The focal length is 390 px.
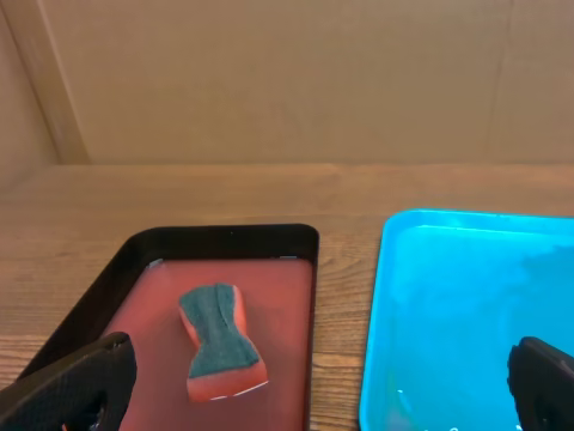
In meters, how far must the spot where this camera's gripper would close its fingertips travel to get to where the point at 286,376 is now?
0.200

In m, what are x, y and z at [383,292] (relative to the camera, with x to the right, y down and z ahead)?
(0.085, 0.068, 0.336)

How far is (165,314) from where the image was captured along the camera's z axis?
347mm

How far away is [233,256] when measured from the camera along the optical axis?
1.321 feet

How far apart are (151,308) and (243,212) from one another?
0.183m

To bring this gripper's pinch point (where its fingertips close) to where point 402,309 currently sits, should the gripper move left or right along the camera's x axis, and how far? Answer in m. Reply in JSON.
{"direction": "right", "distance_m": 0.090}

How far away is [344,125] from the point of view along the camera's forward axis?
1.955 ft

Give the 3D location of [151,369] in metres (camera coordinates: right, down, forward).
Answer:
(-0.100, 0.114, 0.297)

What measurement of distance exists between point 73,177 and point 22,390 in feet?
2.199

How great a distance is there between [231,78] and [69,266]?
343 millimetres

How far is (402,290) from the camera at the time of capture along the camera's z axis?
0.342 meters

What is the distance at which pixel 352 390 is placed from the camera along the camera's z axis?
26.4 cm

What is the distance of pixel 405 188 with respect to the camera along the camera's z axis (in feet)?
1.715

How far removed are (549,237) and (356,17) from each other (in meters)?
0.372

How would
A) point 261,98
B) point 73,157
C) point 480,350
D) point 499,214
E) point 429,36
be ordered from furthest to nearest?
1. point 73,157
2. point 261,98
3. point 429,36
4. point 499,214
5. point 480,350

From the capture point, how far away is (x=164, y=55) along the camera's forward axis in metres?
0.608

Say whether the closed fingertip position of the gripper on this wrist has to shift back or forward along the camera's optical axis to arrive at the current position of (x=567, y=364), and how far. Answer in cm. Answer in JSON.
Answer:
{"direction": "back", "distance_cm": 2.4}

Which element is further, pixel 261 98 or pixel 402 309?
pixel 261 98

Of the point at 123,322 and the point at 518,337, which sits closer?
the point at 518,337

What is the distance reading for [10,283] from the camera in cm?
42.2

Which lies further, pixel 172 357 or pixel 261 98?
pixel 261 98

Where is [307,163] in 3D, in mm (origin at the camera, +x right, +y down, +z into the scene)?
(35, -84, 630)

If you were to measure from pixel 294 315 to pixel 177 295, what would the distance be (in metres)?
0.114

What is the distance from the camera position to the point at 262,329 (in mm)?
319

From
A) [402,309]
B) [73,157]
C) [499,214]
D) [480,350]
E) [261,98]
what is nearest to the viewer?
[480,350]

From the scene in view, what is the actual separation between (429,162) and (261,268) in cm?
35.0

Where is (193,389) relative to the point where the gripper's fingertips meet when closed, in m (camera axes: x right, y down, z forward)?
(-0.069, 0.080, 0.166)
